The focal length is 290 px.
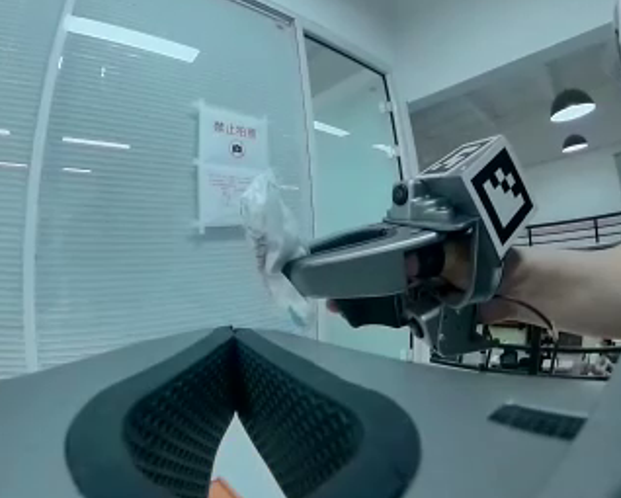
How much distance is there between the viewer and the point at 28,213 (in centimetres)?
58.6

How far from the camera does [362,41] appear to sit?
1783 mm

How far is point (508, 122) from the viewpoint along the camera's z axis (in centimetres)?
418.4

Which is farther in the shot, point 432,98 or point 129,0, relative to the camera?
point 432,98

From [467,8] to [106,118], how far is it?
8.052 feet

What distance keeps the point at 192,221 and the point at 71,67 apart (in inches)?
26.89

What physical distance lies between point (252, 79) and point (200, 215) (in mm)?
673

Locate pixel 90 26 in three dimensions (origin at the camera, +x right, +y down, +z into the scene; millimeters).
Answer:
(-734, -747, 630)

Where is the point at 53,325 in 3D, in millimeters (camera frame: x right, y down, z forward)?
(-706, 266, 658)

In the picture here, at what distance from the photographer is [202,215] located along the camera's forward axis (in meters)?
0.988

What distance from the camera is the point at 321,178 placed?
57.86 inches

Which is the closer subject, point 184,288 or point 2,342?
point 2,342

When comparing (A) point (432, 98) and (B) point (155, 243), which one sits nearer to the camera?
(B) point (155, 243)

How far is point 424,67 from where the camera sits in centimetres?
197.6

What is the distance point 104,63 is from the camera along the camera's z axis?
27.12 inches

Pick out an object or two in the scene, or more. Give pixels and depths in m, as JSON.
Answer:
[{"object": "bag", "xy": [266, 231], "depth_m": 0.186}]

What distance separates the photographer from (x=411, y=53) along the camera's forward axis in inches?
79.68

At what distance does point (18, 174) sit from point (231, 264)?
779mm
